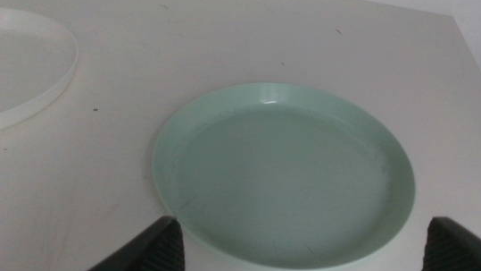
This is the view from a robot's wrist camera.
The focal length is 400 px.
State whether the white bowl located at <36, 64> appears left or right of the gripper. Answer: left
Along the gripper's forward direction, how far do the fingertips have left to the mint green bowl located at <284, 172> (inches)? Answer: about 7.2 inches
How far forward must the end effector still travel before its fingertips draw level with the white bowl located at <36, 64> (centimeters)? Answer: about 26.4 centimeters
